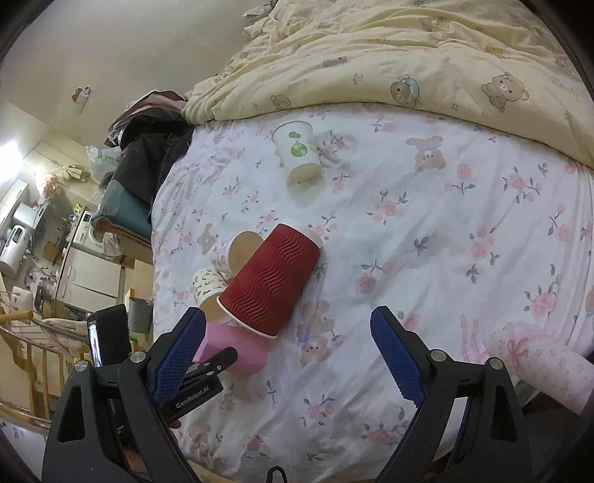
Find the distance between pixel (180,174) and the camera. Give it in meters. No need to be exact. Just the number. 0.67
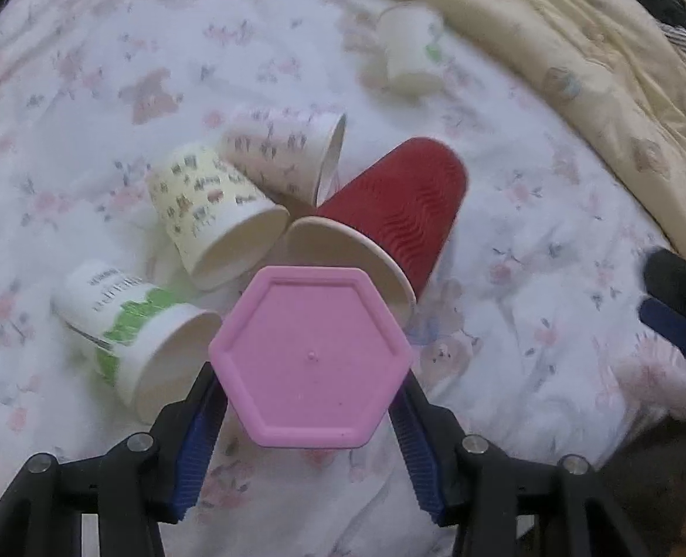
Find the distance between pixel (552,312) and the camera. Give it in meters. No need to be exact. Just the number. 0.27
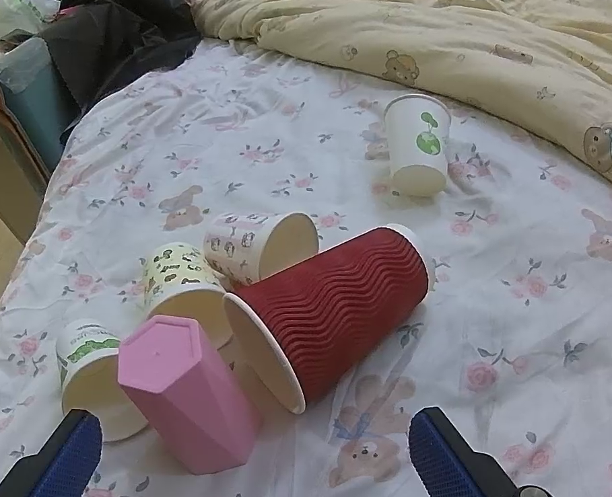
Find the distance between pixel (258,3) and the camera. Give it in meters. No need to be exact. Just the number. 0.76
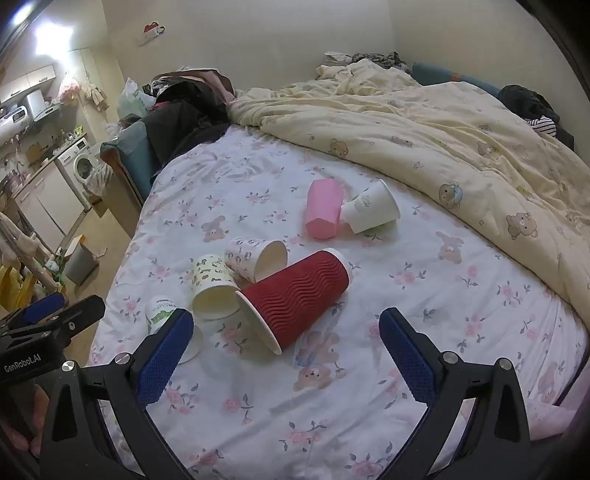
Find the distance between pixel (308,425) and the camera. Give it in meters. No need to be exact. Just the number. 0.18
